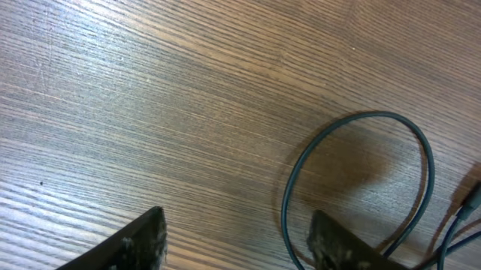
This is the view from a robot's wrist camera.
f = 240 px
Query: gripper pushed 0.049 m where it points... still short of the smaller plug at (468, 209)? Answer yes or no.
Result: yes
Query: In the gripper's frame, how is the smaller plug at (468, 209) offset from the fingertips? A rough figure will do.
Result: right 20 cm, down 8 cm, forward 9 cm
